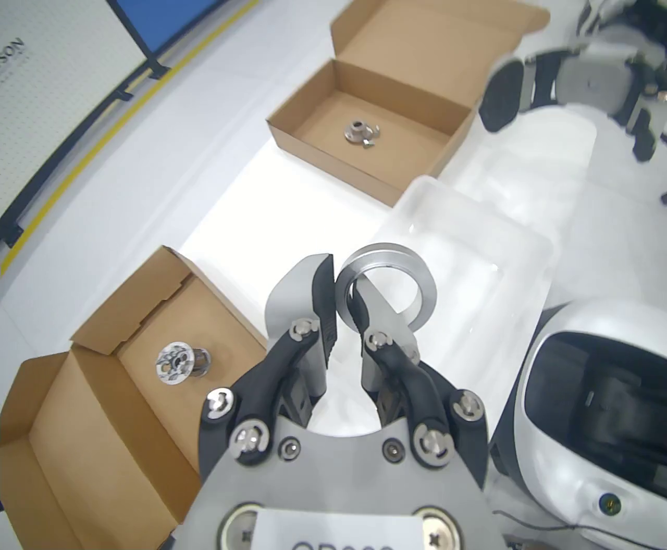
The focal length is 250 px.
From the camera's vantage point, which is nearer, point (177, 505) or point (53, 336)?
point (177, 505)

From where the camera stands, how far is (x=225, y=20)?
1.452 meters

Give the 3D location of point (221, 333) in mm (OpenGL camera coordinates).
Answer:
(-170, -92, -401)

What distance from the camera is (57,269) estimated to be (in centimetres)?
112.1

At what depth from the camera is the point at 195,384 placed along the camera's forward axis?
1.261 feet

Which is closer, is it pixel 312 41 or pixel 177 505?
pixel 177 505

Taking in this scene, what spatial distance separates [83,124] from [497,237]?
6.423 feet

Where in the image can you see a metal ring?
[387,254]

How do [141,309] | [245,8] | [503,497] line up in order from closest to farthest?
[141,309] < [503,497] < [245,8]

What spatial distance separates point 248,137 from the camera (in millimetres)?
1150

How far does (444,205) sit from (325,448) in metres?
0.368

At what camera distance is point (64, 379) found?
1.163 ft

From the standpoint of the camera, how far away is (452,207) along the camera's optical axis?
1.135 ft

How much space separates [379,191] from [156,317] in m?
0.437

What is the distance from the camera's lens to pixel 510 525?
2.347ft

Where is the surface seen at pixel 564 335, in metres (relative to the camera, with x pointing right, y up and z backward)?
(0.545, -0.133, -0.539)

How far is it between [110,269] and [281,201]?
42.78 inches

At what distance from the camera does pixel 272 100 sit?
3.907ft
